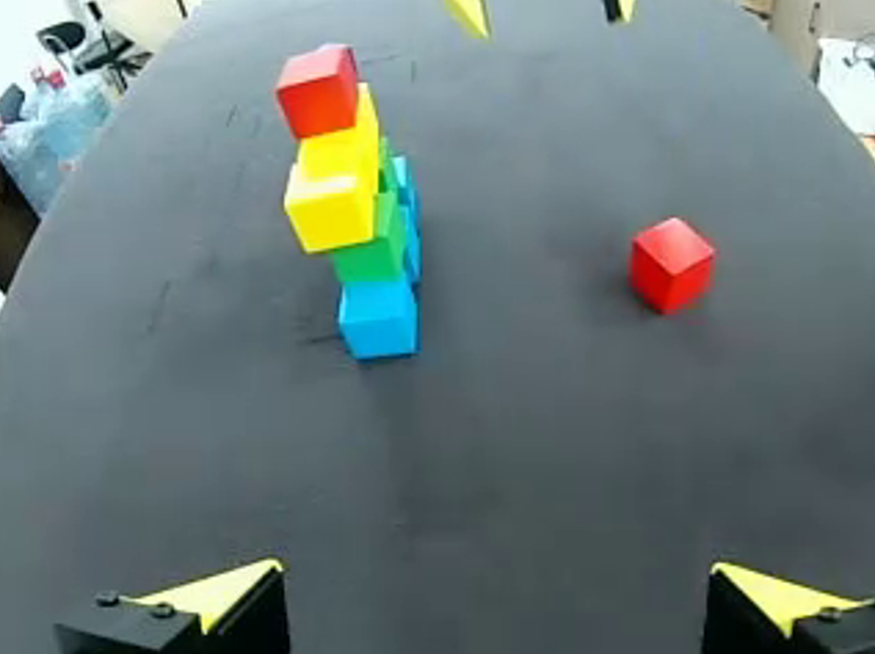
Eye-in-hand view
Q1. Give your best guess for how wide the loose red cube located at (x=672, y=263) is. (in inches)
A1. around 1.7 inches

Q2. what is distance of the loose red cube located at (x=672, y=263) to the camera
(in inches)
A2. around 10.4 inches

